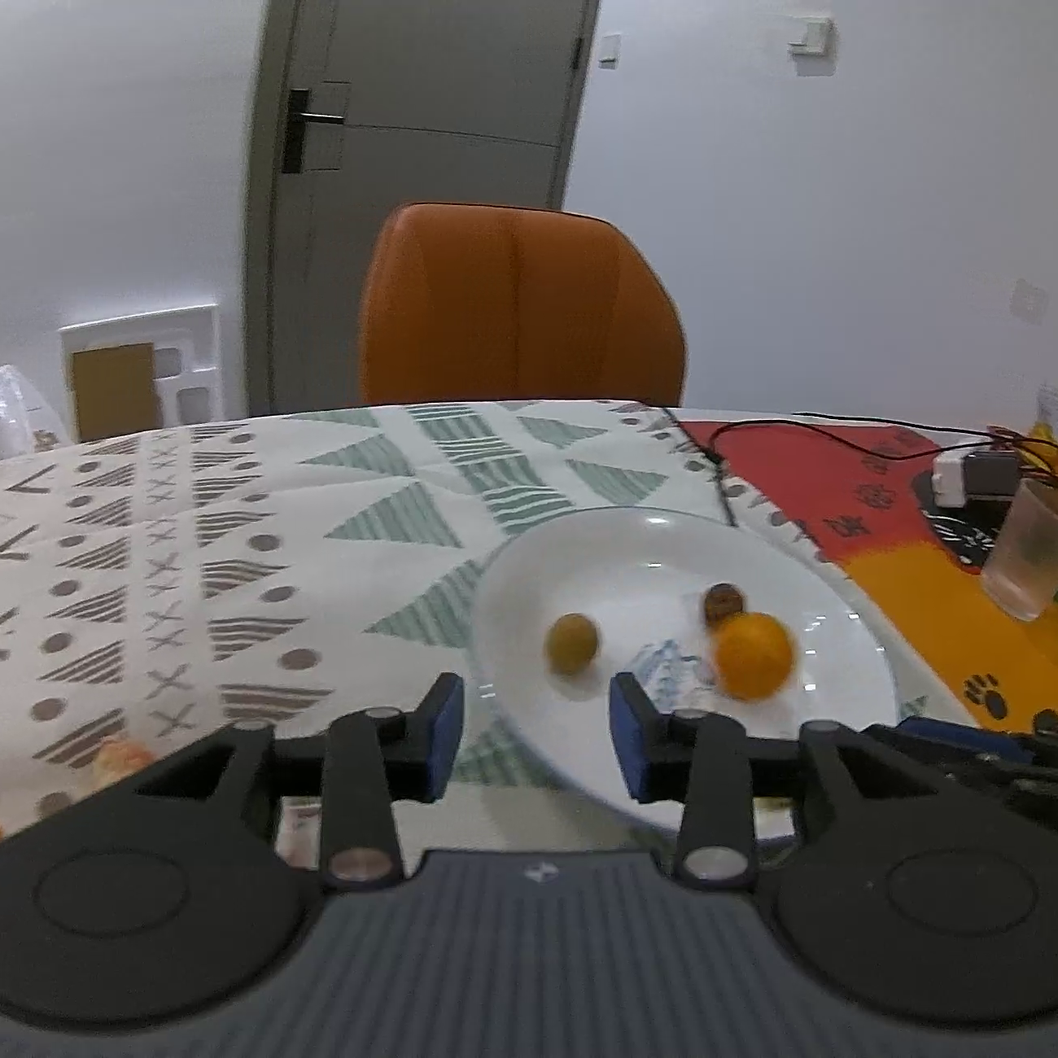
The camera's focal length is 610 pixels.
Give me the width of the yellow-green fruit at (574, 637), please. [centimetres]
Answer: 2.4 cm.
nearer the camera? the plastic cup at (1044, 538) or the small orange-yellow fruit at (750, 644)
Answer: The small orange-yellow fruit.
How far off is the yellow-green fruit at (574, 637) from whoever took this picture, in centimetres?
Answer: 26.9 cm.
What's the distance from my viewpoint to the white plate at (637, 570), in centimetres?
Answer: 32.8 cm.
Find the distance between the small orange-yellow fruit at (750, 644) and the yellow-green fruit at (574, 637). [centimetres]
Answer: 8.2 cm.
